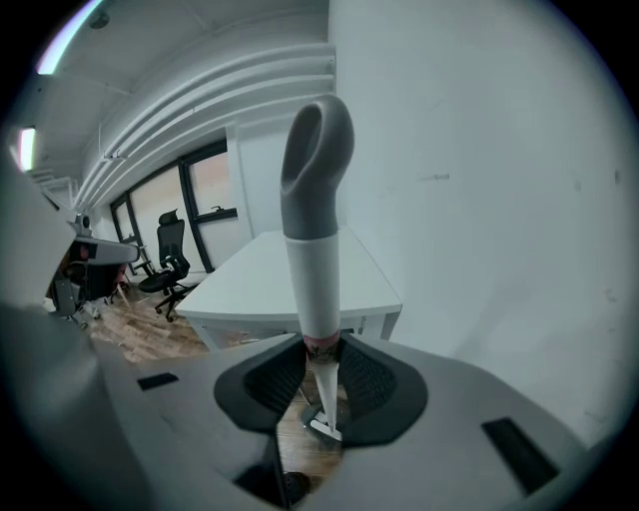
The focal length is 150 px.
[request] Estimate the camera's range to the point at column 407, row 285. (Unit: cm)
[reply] 27.8cm
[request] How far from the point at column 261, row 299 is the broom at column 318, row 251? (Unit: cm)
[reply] 34.6cm
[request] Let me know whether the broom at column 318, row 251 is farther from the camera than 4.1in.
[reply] No
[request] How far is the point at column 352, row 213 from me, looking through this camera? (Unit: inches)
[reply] 31.7in
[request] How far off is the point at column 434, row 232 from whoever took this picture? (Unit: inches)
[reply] 7.5in
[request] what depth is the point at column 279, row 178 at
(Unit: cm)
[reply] 131.4cm
